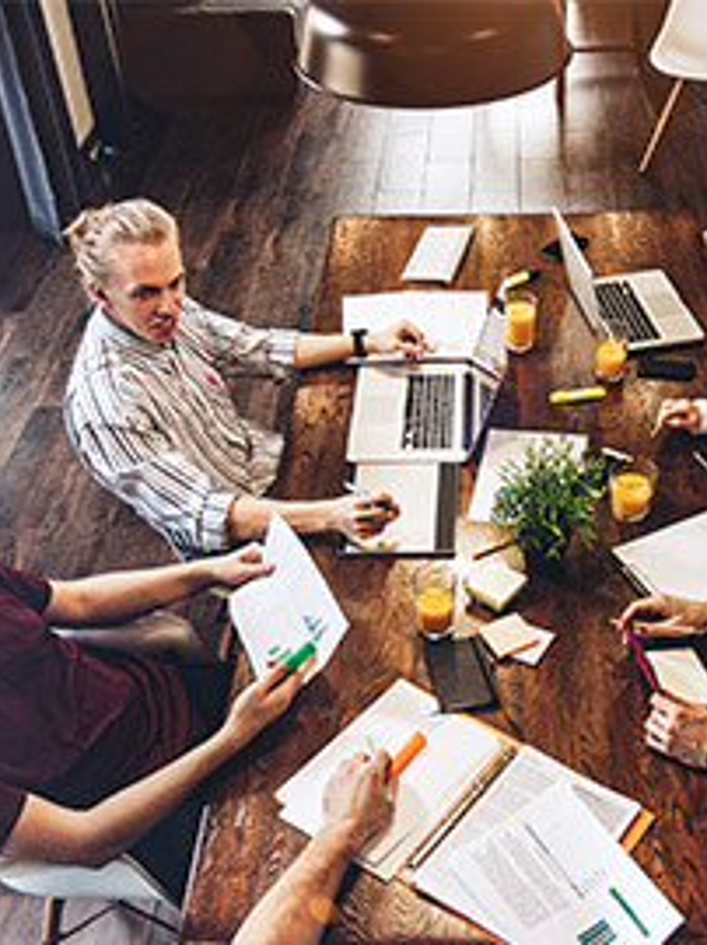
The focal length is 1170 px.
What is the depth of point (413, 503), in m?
2.541
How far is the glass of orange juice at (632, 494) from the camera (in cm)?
245.5
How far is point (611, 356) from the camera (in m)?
2.822
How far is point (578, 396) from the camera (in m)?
2.789
